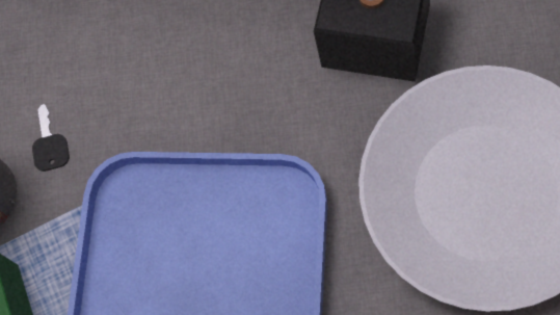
The plate near x=488, y=188 — depth? (Unit: cm) Leave out the unit.
Answer: 70.6
Need depth of the surface at x=259, y=298 from the camera. (Unit: cm) Leave out the unit.
Answer: 70.1
what is distance of the key near x=49, y=146 to the camera
(Unit: cm) Leave out the unit.
Answer: 76.2
How far does the surface at x=420, y=188 lie from the point of view of this shot? (Unit: cm) Leave out the unit.
Answer: 71.3
